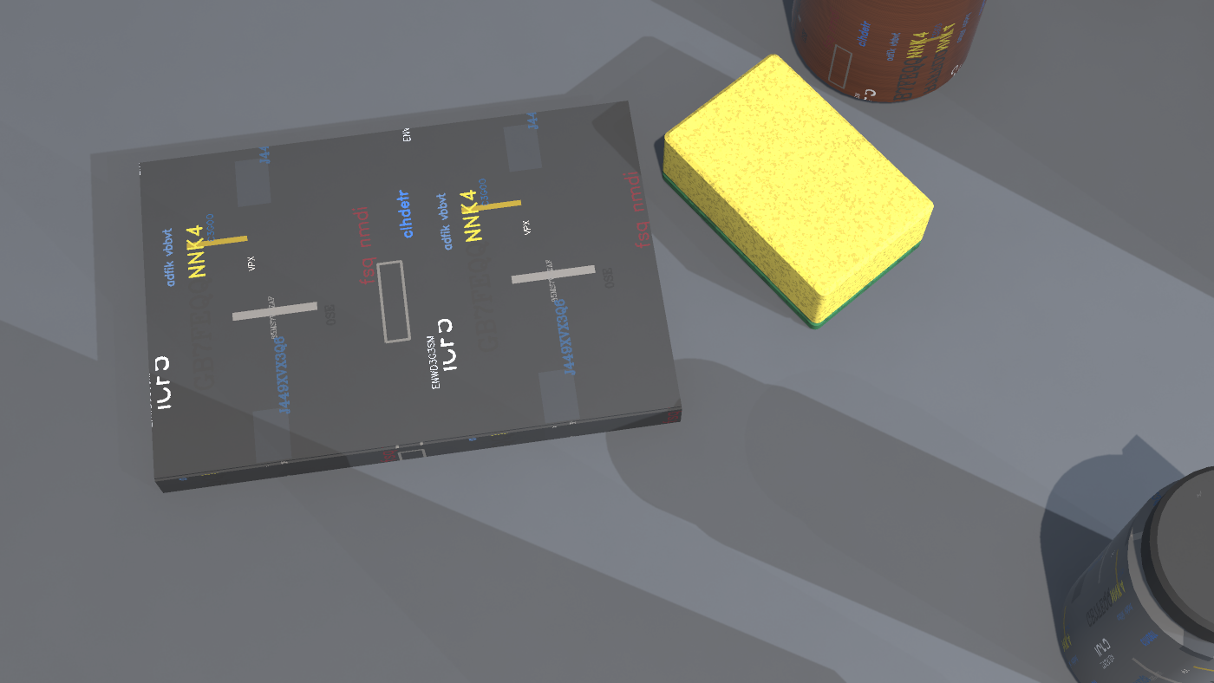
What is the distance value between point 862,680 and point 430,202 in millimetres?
279

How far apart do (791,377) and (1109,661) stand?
0.182 metres

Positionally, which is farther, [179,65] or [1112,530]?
[179,65]

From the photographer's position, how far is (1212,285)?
78.8 centimetres

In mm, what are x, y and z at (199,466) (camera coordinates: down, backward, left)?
(52, -737, 170)

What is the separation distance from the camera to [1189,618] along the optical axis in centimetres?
60.1

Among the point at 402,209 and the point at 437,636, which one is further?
the point at 402,209

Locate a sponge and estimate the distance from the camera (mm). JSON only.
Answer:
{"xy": [794, 190], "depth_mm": 763}

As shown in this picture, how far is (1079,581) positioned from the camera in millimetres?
710

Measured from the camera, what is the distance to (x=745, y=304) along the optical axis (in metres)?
0.784

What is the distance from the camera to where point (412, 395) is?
29.52 inches

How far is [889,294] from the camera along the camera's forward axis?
0.786 m

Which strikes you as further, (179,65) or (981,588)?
(179,65)

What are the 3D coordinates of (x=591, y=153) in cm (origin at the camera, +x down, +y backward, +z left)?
(-8.5, -79.6, 0.7)

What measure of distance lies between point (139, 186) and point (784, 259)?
29.7 cm

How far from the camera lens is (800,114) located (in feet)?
2.552

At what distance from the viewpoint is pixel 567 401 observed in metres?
0.749

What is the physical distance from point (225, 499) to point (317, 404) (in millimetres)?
56
